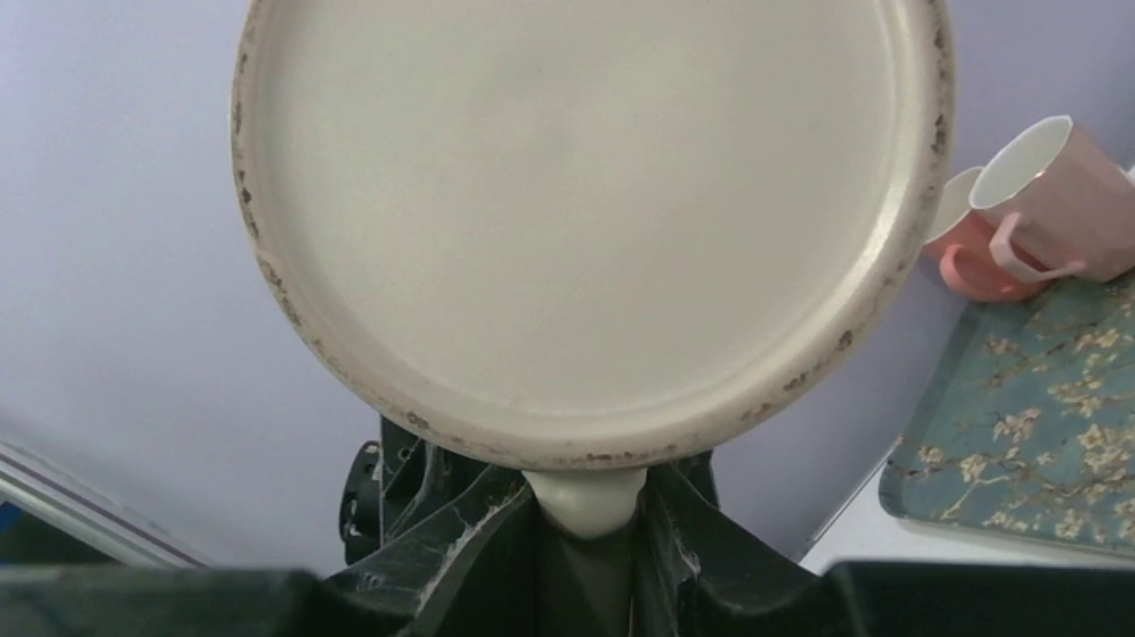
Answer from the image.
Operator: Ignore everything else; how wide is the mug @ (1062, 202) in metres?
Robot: 0.126 meters
